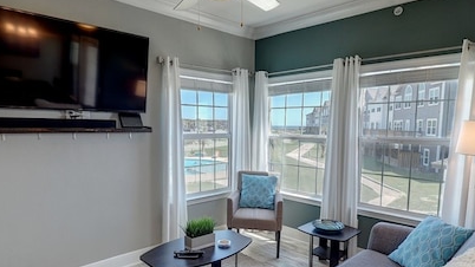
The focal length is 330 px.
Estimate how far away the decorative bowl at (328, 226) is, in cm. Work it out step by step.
Opposite edges: (313, 223), (345, 227)
Physical size across the line of sight ≈ 32.1 cm
Apparent size = √((345 - 313)² + (227 - 223)²) = 32 px
Depth = focal length · physical size / apparent size = 330 · 32.1 / 32 = 331.0 cm
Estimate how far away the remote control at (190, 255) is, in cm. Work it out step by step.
Opposite edges: (173, 254), (203, 255)
Physical size across the line of sight ≈ 22.2 cm
Apparent size = √((203 - 173)² + (255 - 254)²) = 30 px
Depth = focal length · physical size / apparent size = 330 · 22.2 / 30 = 244.2 cm
